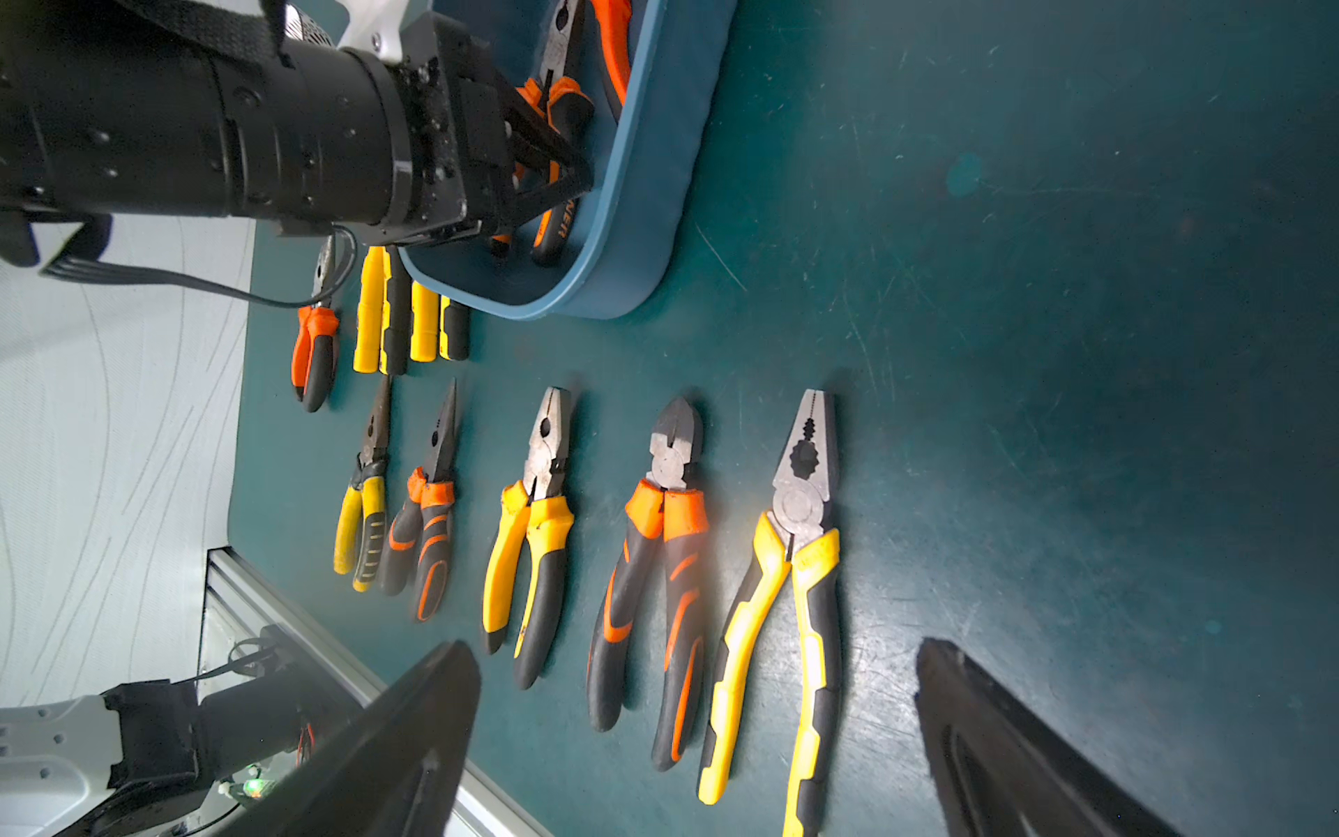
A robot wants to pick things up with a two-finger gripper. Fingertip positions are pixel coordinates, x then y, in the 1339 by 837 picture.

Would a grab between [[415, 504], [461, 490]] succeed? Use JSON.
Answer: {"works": false, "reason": "finger_hits_object"}

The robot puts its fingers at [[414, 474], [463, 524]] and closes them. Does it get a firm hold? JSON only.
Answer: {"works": true}

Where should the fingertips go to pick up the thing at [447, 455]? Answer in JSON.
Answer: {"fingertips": [[404, 487], [467, 529]]}

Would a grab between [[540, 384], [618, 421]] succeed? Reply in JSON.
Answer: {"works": false, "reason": "off_balance"}

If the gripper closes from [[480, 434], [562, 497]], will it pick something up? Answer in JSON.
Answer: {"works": false, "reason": "finger_hits_object"}

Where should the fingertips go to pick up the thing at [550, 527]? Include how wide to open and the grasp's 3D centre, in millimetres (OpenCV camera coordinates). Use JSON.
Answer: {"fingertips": [[503, 476], [593, 546]], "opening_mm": 85, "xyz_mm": [-82, 56, 279]}

